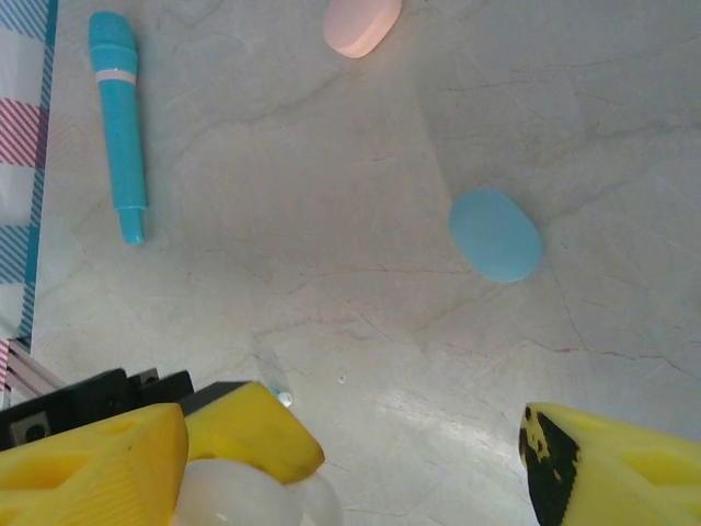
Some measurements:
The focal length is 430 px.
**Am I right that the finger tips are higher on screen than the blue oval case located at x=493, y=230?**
No.

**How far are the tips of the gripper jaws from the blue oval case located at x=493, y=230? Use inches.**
7.3in, roughly.

